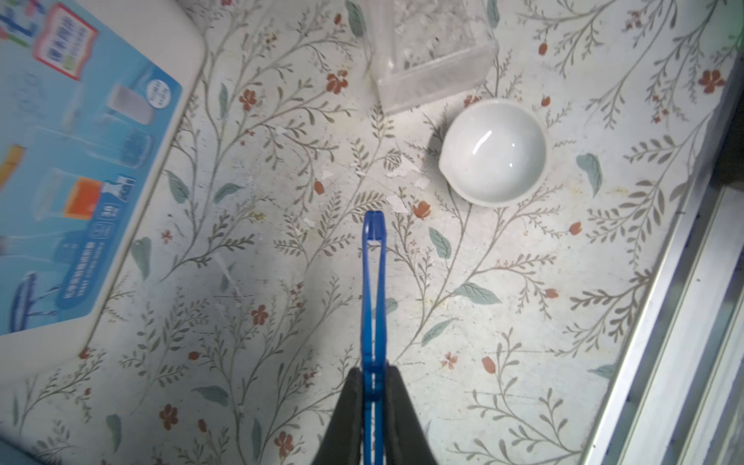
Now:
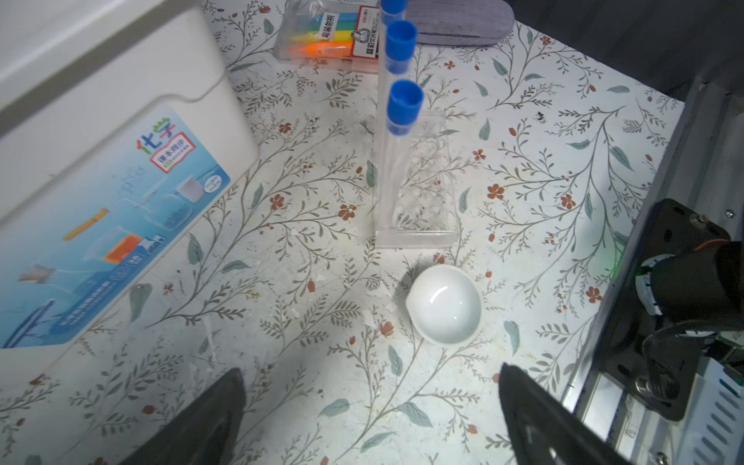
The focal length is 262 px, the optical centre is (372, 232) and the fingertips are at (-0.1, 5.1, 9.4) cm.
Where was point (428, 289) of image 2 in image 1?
[466, 142]
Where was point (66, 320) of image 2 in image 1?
[70, 292]
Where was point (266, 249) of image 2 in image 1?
[254, 161]
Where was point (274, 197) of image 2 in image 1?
[242, 94]
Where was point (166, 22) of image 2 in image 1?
out of view
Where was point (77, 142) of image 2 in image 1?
out of view
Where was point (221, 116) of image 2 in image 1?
out of view
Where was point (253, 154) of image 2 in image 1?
[198, 45]
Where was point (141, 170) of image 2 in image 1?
[32, 77]
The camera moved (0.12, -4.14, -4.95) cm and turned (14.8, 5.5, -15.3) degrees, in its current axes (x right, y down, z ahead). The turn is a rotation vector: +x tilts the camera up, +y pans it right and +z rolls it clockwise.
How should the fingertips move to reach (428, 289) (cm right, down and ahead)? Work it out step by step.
Same point in image 1: (466, 142)
Lens distortion: small, but non-square pixels can throw off triangulation
Estimated depth ≈ 23.8 cm
Right of the camera ≈ 5.1 cm
Down from the camera ≈ 4.9 cm
Offset = (right, down, depth) - fingertips = (5.1, 4.9, 23.8) - (-0.1, 5.1, 9.4) = (5.2, -0.2, 14.4) cm
Between the fingers? no
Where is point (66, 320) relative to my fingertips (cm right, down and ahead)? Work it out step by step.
Same point in image 1: (70, 292)
Lens distortion: small
Corrected for the turn = (70, 292) rotated by (-14.8, -5.5, 15.3) degrees = (-34, 275)
Shift in x = -34 - 66 = -100 px
Pixels from centre = -34 - 372 = -406 px
Depth = (focal length * move right - pixels from centre * move ahead) / shift = (262 * 0.12 - (-406) * (-4.95)) / (-100) = (31.44 - 2009.7) / (-100) = -1978.26 / (-100) = 19.8 cm
Right of the camera ≈ -23.2 cm
Down from the camera ≈ 6.2 cm
Offset = (right, down, depth) - fingertips = (-23.2, 6.2, 19.8) - (-0.1, 5.1, 9.4) = (-23.1, 1.1, 10.4) cm
Between the fingers? no
